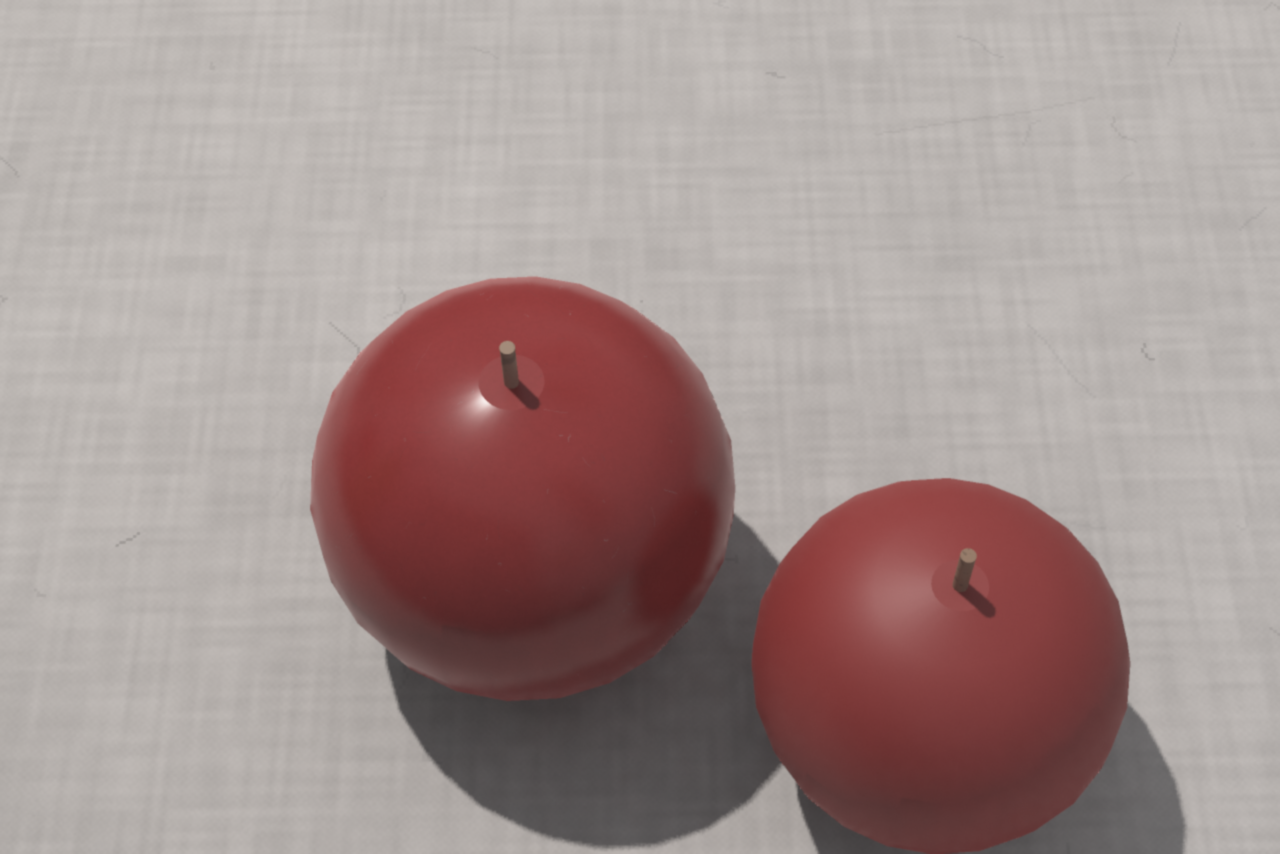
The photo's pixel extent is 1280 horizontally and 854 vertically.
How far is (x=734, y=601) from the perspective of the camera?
1.253 feet

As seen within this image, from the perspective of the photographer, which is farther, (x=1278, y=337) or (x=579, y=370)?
(x=1278, y=337)

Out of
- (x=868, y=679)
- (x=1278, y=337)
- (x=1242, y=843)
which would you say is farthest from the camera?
(x=1278, y=337)

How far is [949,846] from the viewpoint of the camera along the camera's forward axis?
1.075 ft

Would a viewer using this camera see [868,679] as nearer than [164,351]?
Yes

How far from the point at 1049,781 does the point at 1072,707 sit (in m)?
0.013

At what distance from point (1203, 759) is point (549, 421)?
140 mm

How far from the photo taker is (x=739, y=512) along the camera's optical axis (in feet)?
1.287

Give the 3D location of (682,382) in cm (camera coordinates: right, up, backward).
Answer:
(0.7, 0.8, -33.9)

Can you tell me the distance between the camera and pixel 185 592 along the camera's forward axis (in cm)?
38.4

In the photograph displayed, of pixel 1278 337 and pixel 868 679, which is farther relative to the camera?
pixel 1278 337

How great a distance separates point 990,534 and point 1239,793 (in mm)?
80

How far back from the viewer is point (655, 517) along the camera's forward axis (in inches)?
12.85

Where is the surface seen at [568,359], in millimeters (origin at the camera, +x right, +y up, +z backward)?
(-12, 11, -329)

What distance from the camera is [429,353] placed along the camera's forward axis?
331mm

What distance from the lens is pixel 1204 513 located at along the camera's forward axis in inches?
15.39

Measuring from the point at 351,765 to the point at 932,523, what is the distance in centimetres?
11.8

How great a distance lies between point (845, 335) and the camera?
0.414 metres

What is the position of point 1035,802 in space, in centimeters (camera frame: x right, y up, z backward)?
(6.4, -6.1, -32.1)

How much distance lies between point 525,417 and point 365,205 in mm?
127

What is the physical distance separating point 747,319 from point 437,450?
0.113 metres

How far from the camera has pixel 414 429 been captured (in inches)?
12.78

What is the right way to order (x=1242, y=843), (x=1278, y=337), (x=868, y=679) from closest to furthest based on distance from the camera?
(x=868, y=679) → (x=1242, y=843) → (x=1278, y=337)
